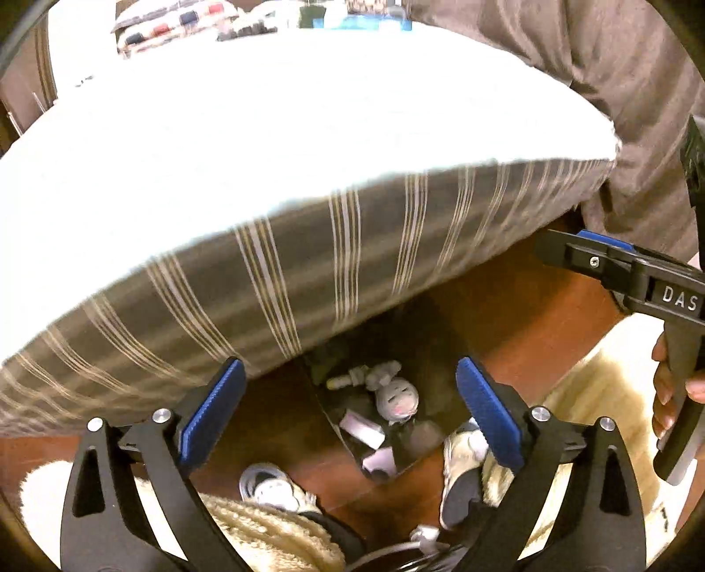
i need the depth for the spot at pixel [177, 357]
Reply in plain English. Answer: 11.8 centimetres, roughly.
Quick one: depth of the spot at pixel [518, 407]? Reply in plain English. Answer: Roughly 6.8 centimetres.
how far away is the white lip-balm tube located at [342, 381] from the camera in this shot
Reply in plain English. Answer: 44.2 centimetres.
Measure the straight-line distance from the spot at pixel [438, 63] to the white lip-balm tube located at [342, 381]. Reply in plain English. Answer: Just about 44.7 centimetres.
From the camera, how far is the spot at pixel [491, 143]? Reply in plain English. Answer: I'd say 13.3 centimetres.
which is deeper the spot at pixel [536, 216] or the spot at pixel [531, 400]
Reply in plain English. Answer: The spot at pixel [531, 400], it's more distant.
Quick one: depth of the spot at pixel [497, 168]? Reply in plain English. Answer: It's roughly 14.3 centimetres from the lens.
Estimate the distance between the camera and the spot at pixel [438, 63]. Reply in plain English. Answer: 11.9 centimetres.
